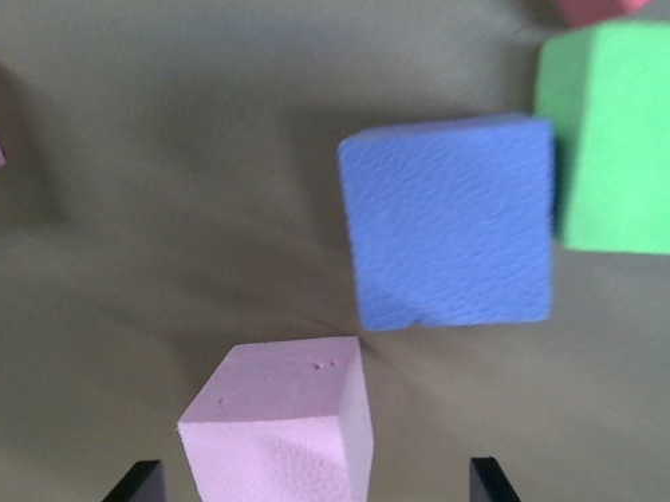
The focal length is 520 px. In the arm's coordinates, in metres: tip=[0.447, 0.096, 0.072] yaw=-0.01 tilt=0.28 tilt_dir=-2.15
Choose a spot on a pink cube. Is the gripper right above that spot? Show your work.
Pink cube: pixel (280, 458)
Spot straight below the gripper: (326, 440)
Error right in the picture ≈ -0.017 m
Error up in the picture ≈ -0.009 m
Picture right, in the arm's axes = (cos(yaw), sin(yaw)) = (cos(-0.01), sin(-0.01)) = (1.000, -0.010)
Picture up, in the arm's axes = (-sin(yaw), cos(yaw)) = (0.010, 1.000)
Move = error right × picture right + error up × picture up = -0.017 × (1.000, -0.010) + (-0.009) × (0.010, 1.000) = (-0.017, -0.009) m
Target = tip + move = (0.447, 0.096) + (-0.017, -0.009) = (0.430, 0.087) m
Distance to move = √((-0.017)² + (-0.009)²) = 0.019 m
Lined up (within 0.02 m)? 0.019 < 0.02, so yes
